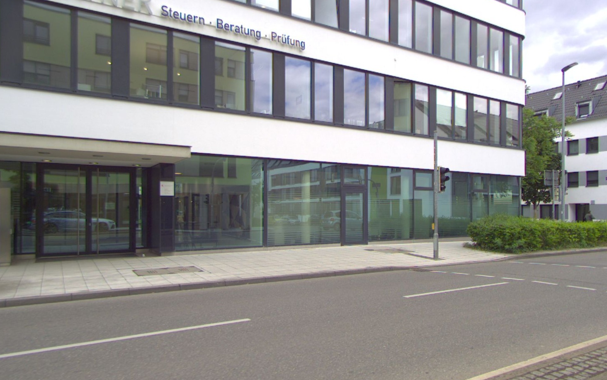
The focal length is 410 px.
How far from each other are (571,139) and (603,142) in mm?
2659

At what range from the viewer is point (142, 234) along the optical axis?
1377 centimetres

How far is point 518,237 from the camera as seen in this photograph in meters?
15.9

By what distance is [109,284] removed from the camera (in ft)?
28.6

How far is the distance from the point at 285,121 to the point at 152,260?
6.56 meters

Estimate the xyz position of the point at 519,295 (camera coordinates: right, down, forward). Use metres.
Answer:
(3.92, 1.85, 7.46)

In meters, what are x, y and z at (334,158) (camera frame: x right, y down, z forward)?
(1.20, -1.17, 16.10)

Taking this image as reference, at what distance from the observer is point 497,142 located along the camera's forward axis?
2197 cm

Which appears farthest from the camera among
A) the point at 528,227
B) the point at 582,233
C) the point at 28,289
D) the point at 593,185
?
the point at 593,185

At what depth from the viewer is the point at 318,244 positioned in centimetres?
1586

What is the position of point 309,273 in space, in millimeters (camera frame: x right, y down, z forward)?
(143, 2034, 10357)

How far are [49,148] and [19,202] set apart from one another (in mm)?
3709

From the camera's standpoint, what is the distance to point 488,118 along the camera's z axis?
24.7 meters

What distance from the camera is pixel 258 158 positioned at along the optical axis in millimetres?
14521

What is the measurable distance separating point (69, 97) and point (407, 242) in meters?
14.0

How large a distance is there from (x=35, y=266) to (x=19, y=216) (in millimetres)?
1897

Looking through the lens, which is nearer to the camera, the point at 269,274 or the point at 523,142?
the point at 269,274

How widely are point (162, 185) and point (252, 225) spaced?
115ft

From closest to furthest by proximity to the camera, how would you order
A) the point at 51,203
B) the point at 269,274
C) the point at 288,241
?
1. the point at 269,274
2. the point at 51,203
3. the point at 288,241

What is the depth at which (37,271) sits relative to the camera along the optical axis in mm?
10287

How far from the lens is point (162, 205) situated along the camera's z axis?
41.3 ft

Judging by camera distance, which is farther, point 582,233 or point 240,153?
point 582,233

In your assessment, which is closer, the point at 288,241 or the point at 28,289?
the point at 28,289
